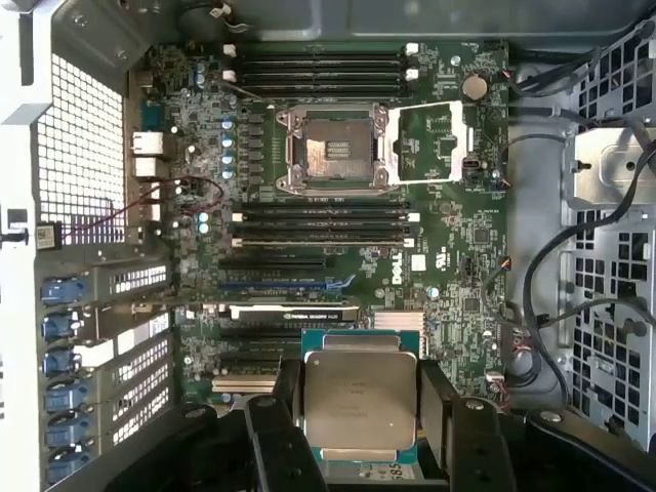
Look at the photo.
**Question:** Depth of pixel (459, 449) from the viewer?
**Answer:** The camera sees pixel (459, 449) at a depth of 4 in.

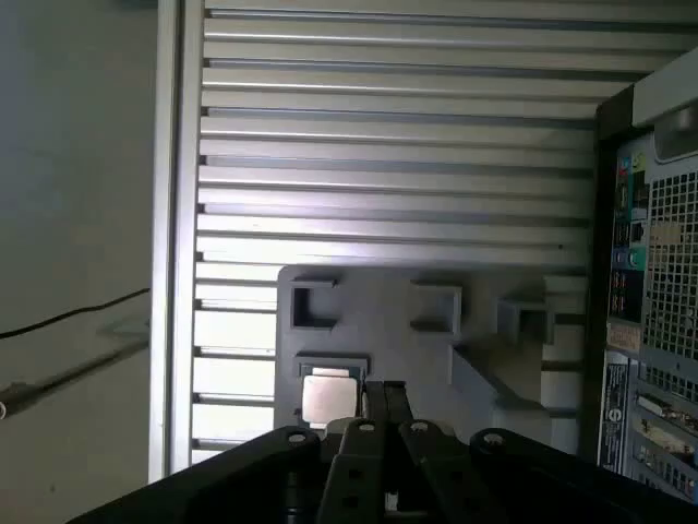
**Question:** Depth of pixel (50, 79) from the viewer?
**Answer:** The camera sees pixel (50, 79) at a depth of 47 in.

